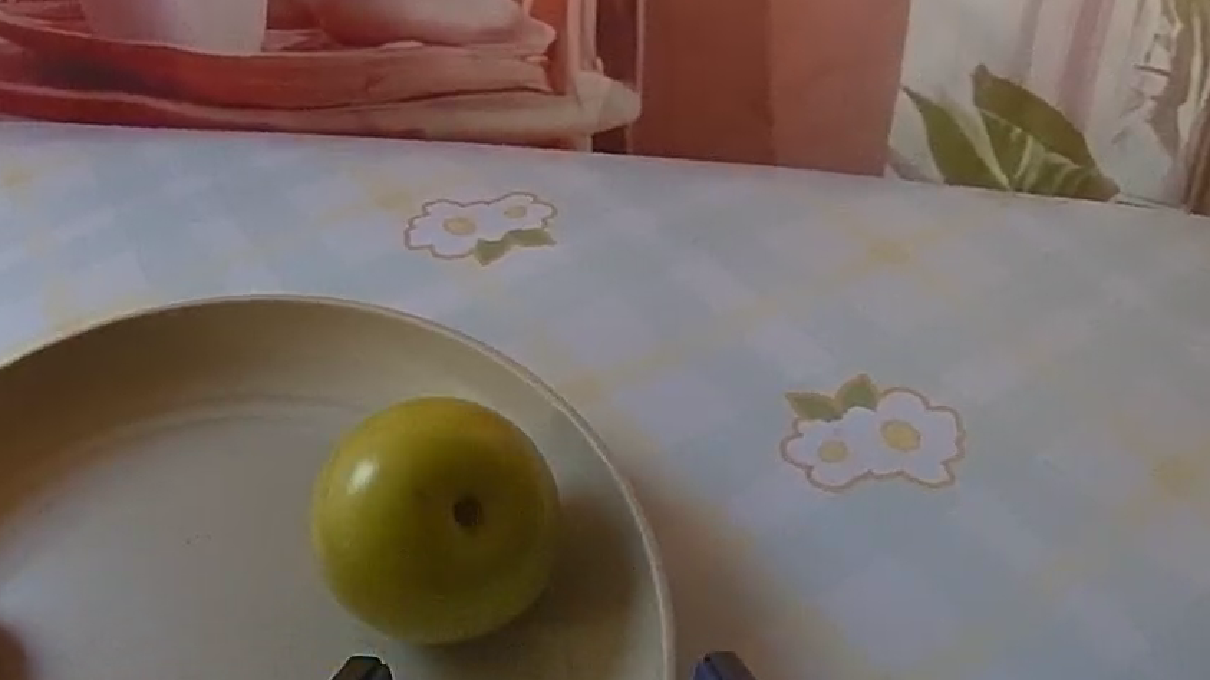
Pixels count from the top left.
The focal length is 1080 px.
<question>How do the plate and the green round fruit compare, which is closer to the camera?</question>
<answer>the green round fruit</answer>
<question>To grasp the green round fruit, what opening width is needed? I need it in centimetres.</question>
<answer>around 4.5 cm</answer>
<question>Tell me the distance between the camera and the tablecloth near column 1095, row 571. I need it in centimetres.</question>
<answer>around 22.0 cm</answer>
